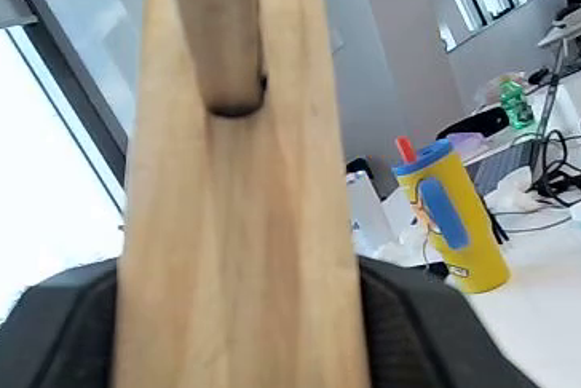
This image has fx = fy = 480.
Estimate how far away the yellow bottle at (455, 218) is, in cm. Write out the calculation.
Actual size ≈ 21.6 cm
Edges: (420, 151), (491, 288)
Size in the image = √((491 - 420)² + (288 - 151)²) = 154 px
Depth = focal length · actual size / size in the image = 480 · 21.6 / 154 = 67.3 cm
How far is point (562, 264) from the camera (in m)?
0.63
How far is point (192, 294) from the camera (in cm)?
7.7
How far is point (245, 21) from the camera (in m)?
0.07
